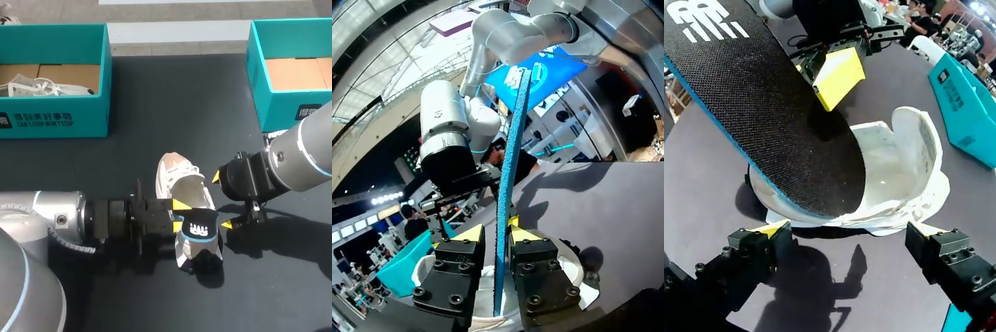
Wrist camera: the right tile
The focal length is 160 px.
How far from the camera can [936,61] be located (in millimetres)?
990

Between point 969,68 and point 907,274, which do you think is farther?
point 969,68

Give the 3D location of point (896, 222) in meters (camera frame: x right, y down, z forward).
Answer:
(0.081, 0.071, 0.178)

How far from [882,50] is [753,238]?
2.247ft

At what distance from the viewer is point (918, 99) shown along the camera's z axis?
0.38m

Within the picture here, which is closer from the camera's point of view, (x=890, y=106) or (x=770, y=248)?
(x=770, y=248)

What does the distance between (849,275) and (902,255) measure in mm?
92

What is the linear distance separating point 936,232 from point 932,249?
1.7 cm

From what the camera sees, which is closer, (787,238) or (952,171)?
(787,238)

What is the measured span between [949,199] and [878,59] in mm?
475

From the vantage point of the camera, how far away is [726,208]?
0.19 m

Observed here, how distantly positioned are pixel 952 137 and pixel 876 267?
37.5 cm

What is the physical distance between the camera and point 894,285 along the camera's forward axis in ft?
0.60

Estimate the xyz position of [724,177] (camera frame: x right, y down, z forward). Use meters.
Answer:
(-0.159, 0.017, 0.201)

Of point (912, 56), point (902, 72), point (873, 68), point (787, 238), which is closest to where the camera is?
point (787, 238)

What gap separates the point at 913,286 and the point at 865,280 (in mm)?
95

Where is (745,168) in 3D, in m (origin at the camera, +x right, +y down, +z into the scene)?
(-0.126, 0.004, 0.215)

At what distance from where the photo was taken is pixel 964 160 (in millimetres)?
331

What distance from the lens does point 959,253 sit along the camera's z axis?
0.05 metres

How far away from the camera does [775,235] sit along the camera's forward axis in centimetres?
8.5

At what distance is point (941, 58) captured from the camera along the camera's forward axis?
1.293 ft

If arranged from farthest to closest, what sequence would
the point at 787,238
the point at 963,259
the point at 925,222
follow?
the point at 925,222, the point at 787,238, the point at 963,259

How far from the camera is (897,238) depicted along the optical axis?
8.51 inches
